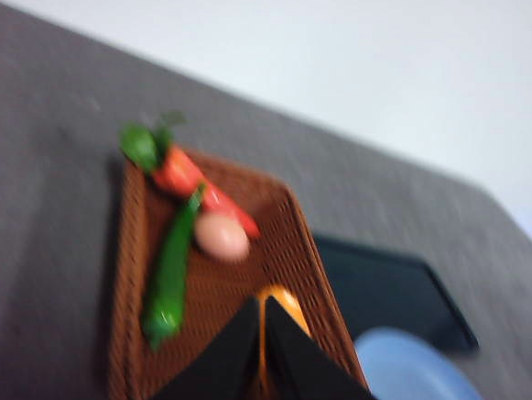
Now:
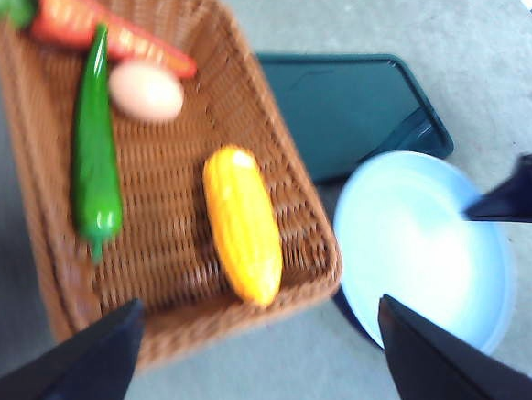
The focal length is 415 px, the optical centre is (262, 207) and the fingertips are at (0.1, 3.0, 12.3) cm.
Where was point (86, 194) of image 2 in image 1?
[159, 293]
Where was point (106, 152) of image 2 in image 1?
[181, 269]
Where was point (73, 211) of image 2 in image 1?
[144, 307]
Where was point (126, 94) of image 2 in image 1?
[205, 236]
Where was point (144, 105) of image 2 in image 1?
[217, 245]
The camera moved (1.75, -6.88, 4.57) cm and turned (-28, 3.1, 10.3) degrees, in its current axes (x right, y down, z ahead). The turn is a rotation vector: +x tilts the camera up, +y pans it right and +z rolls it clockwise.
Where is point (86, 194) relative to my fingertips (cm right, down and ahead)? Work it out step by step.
In image 1: (159, 293)
Lens distortion: small
Without the rotation = (159, 293) rotated by (28, -3.1, -10.3) degrees = (132, 107)
Disparity in y = 107 − 194 = -87 px
Pixels from centre = 107 − 207 = -100 px
Depth = (focal length × move down − pixels from centre × move ahead) ÷ disparity = (415 × (-6.88) − (-100) × 4.57) ÷ (-87) = (-2855.2 − (-457)) ÷ (-87) = -2398.2 ÷ (-87) = 27.6 cm
Right of the camera = (x − centre x) × depth ÷ focal length = (86 − 262) × 27.6 ÷ 415 = -11.7 cm
Down from the camera = (y − centre y) × depth ÷ focal length = (194 − 207) × 27.6 ÷ 415 = -0.9 cm
Offset = (right, down, depth) − fingertips = (-11.7, -0.9, 27.6) − (0.1, 3.0, 12.3) = (-11.8, -3.9, 15.3) cm
Between the fingers? no
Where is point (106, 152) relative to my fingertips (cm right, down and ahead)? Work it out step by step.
In image 1: (181, 269)
Lens distortion: small
Without the rotation = (181, 269) rotated by (28, -3.1, -10.3) degrees = (147, 78)
Disparity in y = 78 − 152 = -74 px
Pixels from centre = 78 − 207 = -129 px
Depth = (focal length × move down − pixels from centre × move ahead) ÷ disparity = (415 × (-6.88) − (-129) × 4.57) ÷ (-74) = (-2855.2 − (-589.53)) ÷ (-74) = -2265.67 ÷ (-74) = 30.6 cm
Right of the camera = (x − centre x) × depth ÷ focal length = (106 − 262) × 30.6 ÷ 415 = -11.5 cm
Down from the camera = (y − centre y) × depth ÷ focal length = (152 − 207) × 30.6 ÷ 415 = -4.1 cm
Offset = (right, down, depth) − fingertips = (-11.5, -4.1, 30.6) − (0.1, 3.0, 12.3) = (-11.6, -7.1, 18.3) cm
Between the fingers? no
